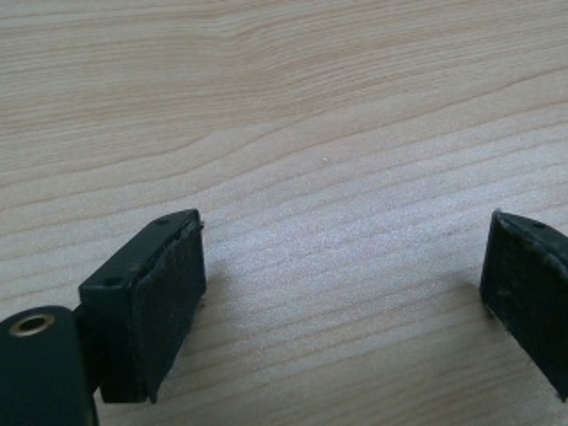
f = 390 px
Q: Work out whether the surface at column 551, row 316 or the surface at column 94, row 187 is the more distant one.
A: the surface at column 94, row 187
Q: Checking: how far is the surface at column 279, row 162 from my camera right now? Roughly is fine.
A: 13 centimeters
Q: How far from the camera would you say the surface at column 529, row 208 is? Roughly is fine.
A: 12 centimeters
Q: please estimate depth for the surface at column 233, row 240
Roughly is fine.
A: 12 centimeters
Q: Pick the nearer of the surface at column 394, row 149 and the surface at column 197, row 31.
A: the surface at column 394, row 149
